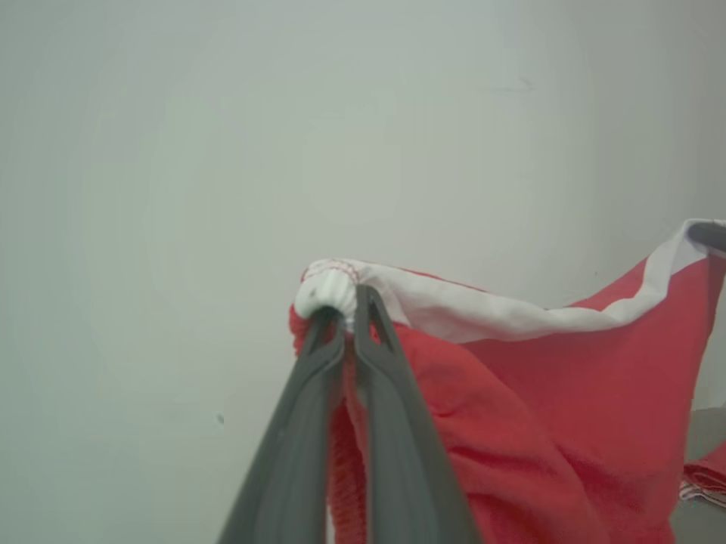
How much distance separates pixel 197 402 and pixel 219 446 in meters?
0.051

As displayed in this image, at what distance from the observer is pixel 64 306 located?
277 millimetres

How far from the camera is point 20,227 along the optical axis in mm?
275

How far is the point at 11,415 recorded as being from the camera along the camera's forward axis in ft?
0.849

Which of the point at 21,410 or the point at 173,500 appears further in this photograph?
the point at 173,500

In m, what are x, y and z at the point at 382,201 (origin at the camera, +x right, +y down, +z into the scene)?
(0.022, -0.080, 0.421)

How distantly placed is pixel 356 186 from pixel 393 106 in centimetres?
10.4

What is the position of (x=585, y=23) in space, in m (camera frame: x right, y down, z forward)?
(0.318, -0.356, 0.533)

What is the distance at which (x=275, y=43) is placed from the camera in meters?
0.358

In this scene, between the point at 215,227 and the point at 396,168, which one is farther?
the point at 396,168

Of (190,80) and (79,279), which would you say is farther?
(190,80)

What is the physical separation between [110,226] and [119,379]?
131 millimetres

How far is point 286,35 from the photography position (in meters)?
0.364

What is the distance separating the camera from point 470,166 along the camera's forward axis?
487 mm

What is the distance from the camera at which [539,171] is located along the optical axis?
1.768ft

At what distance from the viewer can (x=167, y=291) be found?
1.031 feet

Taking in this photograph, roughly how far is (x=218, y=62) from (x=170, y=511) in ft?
1.388
